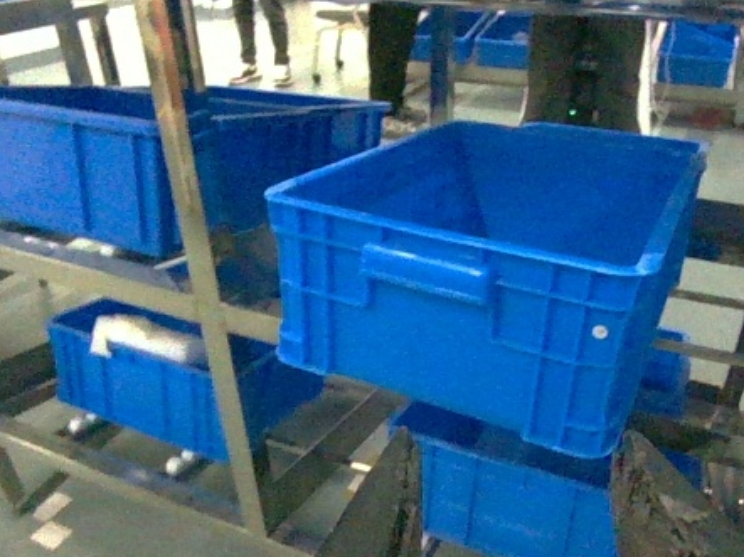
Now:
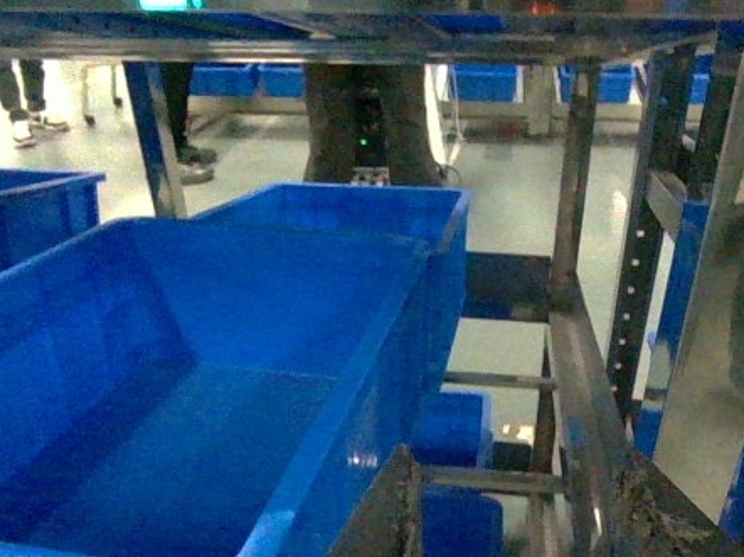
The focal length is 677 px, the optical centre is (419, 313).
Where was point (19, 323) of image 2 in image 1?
[402, 178]
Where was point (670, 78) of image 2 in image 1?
out of view
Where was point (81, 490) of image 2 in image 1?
hidden
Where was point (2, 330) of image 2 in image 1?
[396, 179]
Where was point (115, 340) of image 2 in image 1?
[438, 211]
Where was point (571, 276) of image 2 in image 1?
out of view
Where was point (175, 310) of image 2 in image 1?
[480, 197]
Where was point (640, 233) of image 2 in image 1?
out of view
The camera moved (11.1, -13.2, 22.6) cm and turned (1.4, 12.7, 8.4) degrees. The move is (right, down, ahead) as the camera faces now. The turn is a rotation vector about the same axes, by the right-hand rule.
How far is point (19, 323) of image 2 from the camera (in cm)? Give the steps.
Same point in image 1: (402, 178)
Lens distortion: small
Without the rotation = (402, 178) rotated by (-1.4, -12.7, -8.4) degrees = (230, 206)
Disparity in x = 230 − 19 = 211 px
Pixels from centre = 230 − 419 = -189 px
Depth = (focal length × move right − pixels from centre × move ahead) ÷ disparity = (677 × 11.1 − (-189) × 22.6) ÷ 211 = (7514.7 − (-4271.4)) ÷ 211 = 11786.1 ÷ 211 = 55.9 cm
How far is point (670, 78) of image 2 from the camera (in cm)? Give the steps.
Same point in image 1: out of view, so can't triangulate
Depth by eye ≈ 87.2 cm
